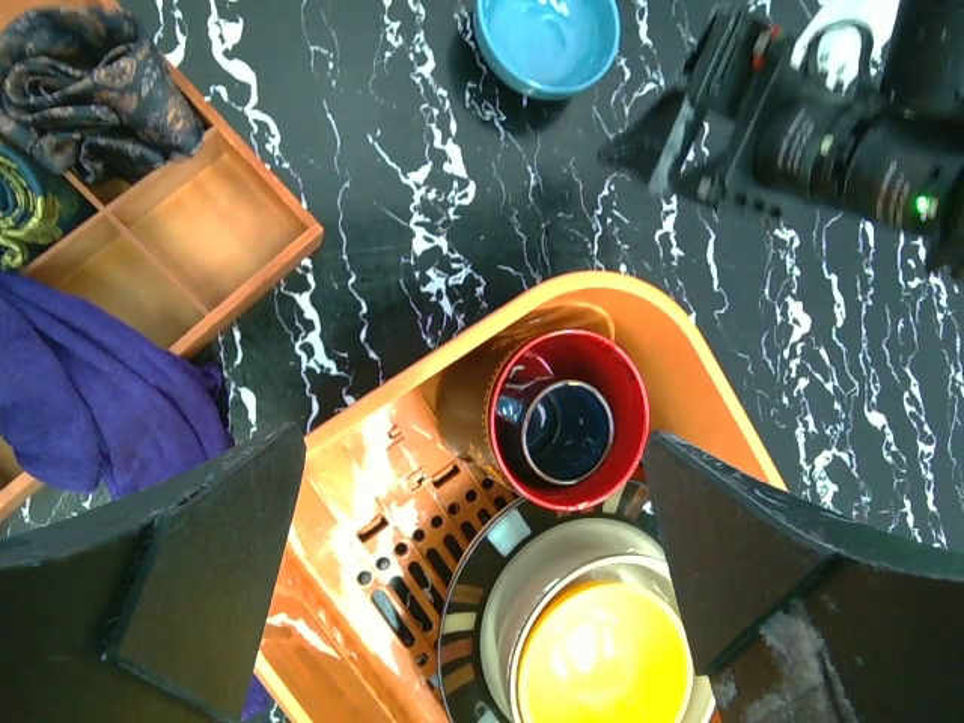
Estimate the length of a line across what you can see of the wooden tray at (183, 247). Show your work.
Real size ≈ 12.0 cm
Edges: (113, 183), (242, 312)
Apparent size = √((242 - 113)² + (312 - 183)²) = 182 px
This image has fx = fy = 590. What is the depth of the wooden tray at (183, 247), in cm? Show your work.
Distance = focal length · real size / apparent size = 590 · 12.0 / 182 = 38.9 cm
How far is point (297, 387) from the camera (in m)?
0.42
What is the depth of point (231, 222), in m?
0.40
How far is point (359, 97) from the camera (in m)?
0.44
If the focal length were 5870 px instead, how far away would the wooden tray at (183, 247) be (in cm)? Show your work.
Distance = focal length · real size / apparent size = 5870 · 12.0 / 182 = 387.0 cm
